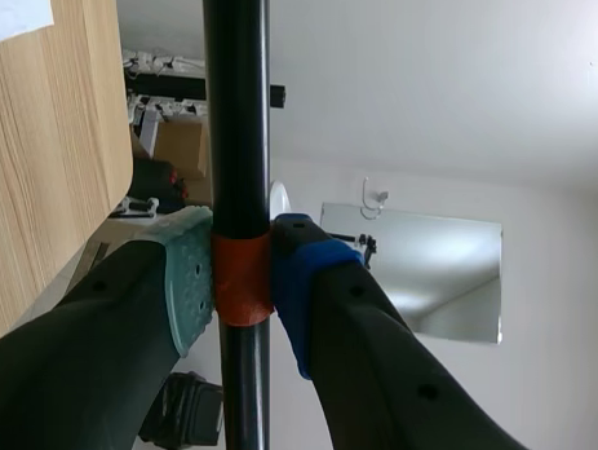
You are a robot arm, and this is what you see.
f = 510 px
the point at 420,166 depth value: 2.54 metres
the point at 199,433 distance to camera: 2.12 metres
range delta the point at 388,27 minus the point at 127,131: 1.03 metres
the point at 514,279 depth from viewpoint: 2.46 metres
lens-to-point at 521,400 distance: 2.30 metres
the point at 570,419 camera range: 2.26 metres
